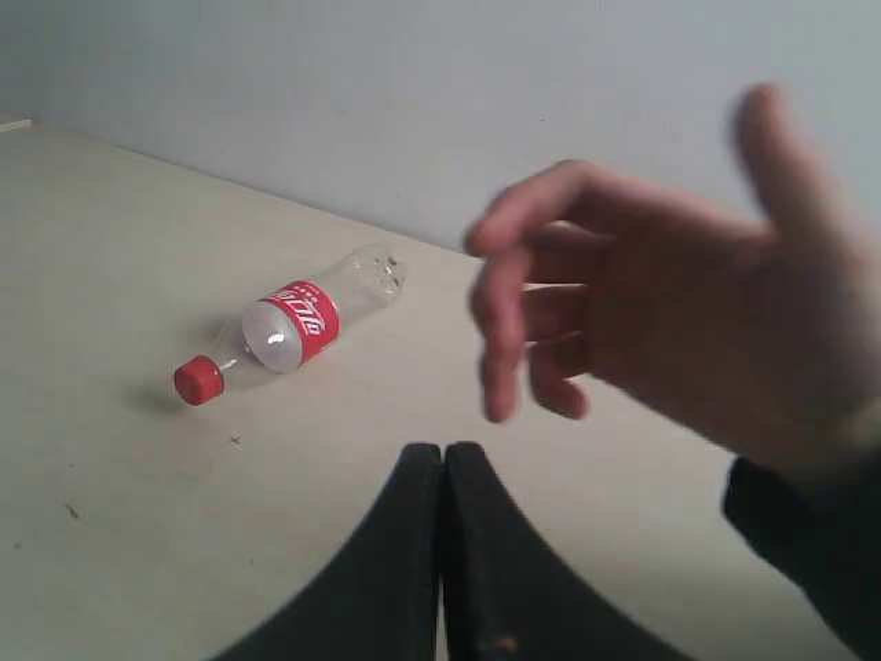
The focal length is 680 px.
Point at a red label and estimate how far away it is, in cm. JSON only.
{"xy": [310, 309], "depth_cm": 53.5}
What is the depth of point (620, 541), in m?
0.437
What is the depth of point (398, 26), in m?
0.676
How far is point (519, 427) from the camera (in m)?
0.523
